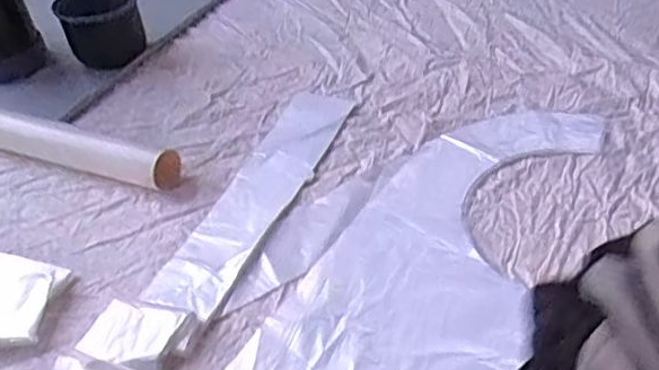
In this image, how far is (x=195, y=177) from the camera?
62.6cm

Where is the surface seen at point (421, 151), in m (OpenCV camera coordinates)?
(0.086, -0.031, 0.616)

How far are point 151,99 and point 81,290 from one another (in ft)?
0.903

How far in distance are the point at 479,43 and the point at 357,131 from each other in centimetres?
20.8

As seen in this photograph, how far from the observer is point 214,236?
1.820 feet

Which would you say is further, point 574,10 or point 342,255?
point 574,10

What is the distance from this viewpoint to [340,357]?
17.57 inches

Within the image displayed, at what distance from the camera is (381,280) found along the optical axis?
1.632ft

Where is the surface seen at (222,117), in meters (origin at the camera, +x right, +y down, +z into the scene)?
(-0.109, -0.068, 0.694)

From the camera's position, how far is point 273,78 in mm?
744

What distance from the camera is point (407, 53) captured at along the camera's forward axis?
2.460 feet

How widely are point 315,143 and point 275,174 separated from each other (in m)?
0.055

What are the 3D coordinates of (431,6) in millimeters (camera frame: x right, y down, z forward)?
(130, -226, 846)

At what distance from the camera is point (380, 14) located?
0.843 metres

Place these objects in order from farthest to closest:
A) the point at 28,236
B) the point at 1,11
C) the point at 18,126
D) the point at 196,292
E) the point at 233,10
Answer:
the point at 233,10 → the point at 1,11 → the point at 18,126 → the point at 28,236 → the point at 196,292

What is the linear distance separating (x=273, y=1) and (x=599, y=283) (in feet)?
2.359

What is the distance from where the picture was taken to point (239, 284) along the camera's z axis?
0.510m

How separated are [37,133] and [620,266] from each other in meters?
0.551

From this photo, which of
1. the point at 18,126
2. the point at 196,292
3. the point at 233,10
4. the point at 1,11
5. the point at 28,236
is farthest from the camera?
the point at 233,10

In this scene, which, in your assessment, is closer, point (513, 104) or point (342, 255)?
point (342, 255)

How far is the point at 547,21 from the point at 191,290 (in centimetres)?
53.3

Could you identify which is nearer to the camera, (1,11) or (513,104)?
(513,104)

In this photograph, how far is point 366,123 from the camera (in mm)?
663
